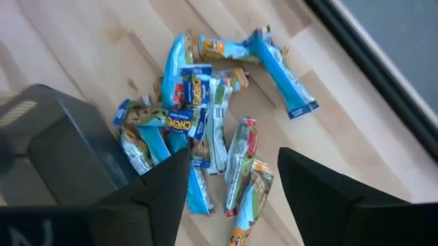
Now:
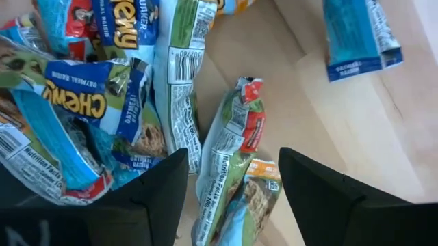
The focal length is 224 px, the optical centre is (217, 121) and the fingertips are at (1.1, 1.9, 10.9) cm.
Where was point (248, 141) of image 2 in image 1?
[250, 147]
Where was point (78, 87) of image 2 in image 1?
[181, 118]
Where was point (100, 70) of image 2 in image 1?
[189, 112]
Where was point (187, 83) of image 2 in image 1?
[220, 119]
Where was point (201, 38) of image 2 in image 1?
[226, 100]
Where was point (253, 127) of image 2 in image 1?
[252, 139]
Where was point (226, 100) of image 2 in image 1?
[238, 128]
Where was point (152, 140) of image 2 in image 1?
[204, 147]
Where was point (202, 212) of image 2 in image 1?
[229, 188]
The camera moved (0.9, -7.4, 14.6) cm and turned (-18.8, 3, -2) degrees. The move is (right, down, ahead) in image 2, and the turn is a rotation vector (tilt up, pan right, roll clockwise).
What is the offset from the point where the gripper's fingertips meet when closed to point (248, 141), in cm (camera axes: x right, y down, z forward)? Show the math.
In image 1: (250, 147)
Lens distortion: small
Corrected for the turn = (250, 147) rotated by (18.8, -3, 2) degrees = (239, 74)
Disparity in y = 74 - 141 = -67 px
Pixels from centre = 74 - 121 = -47 px
Depth = (focal length * move down - pixels from centre * move ahead) / disparity = (224 * (-7.4) - (-47) * 14.6) / (-67) = (-1657.6 - (-686.2)) / (-67) = -971.4 / (-67) = 14.5 cm
Right of the camera = (x - centre x) * depth / focal length = (248 - 217) * 14.5 / 224 = 2.0 cm
Down from the camera = (y - centre y) * depth / focal length = (141 - 121) * 14.5 / 224 = 1.3 cm
From the fingertips = (right, down, depth) - fingertips = (2.0, 1.3, 14.5) - (1.1, 1.9, 10.9) = (0.9, -0.6, 3.6) cm
Is that point where the fingertips would close? no
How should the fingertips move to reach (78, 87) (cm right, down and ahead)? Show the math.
In image 1: (181, 118)
Lens distortion: small
Corrected for the turn = (181, 118) rotated by (18.8, -3, 2) degrees = (168, 39)
Disparity in x = 168 - 78 = 90 px
Pixels from centre = 168 - 217 = -49 px
Depth = (focal length * move right - pixels from centre * move ahead) / disparity = (224 * 0.9 - (-49) * 14.6) / 90 = (201.6 - (-715.4)) / 90 = 917 / 90 = 10.2 cm
Right of the camera = (x - centre x) * depth / focal length = (78 - 217) * 10.2 / 224 = -6.3 cm
Down from the camera = (y - centre y) * depth / focal length = (87 - 121) * 10.2 / 224 = -1.5 cm
From the fingertips = (right, down, depth) - fingertips = (-6.3, -1.5, 10.2) - (1.1, 1.9, 10.9) = (-7.4, -3.4, -0.7) cm
Is that point where the fingertips would close? no
